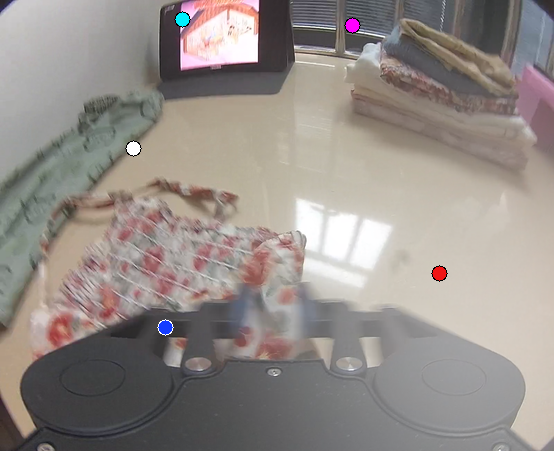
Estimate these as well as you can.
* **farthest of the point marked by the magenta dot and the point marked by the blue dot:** The point marked by the magenta dot
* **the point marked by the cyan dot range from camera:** 38.6 cm
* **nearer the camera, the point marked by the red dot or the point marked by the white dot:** The point marked by the red dot
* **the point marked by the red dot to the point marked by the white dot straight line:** 39.0 cm
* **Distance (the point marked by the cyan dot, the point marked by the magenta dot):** 37.2 cm
